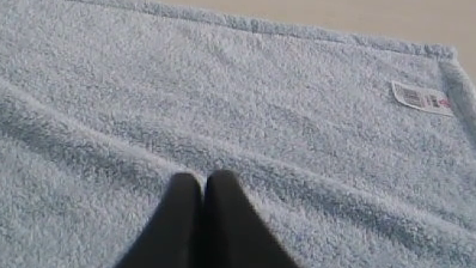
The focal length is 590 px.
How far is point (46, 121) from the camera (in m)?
0.361
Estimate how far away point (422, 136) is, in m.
0.401
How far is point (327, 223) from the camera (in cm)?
32.6
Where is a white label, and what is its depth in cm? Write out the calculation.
Pixel: (419, 98)
Edges: (394, 93), (450, 105)
Apparent size = √((450 - 394)² + (105 - 93)²) = 57 px
Physical size ≈ 4.1 cm
Distance from the camera = focal length × physical size / apparent size = 590 × 4.1 / 57 = 42.4 cm
